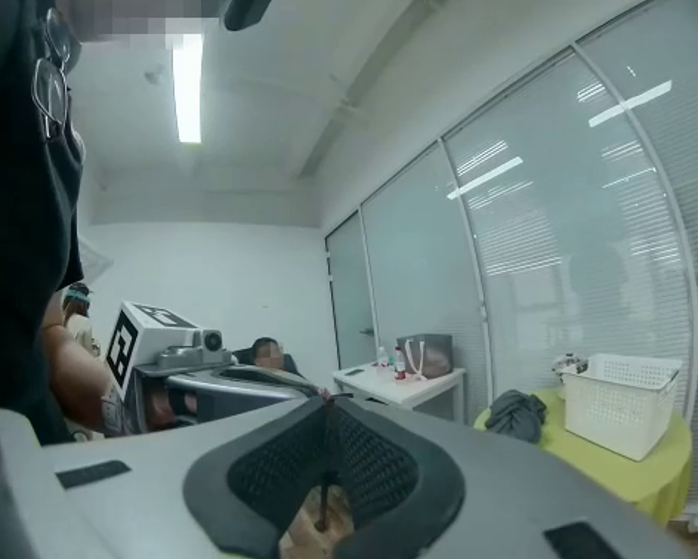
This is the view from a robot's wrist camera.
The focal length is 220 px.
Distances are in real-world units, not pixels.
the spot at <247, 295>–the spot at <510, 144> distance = 2.94 m.
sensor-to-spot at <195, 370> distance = 0.15 m.
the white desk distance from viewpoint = 1.21 m.
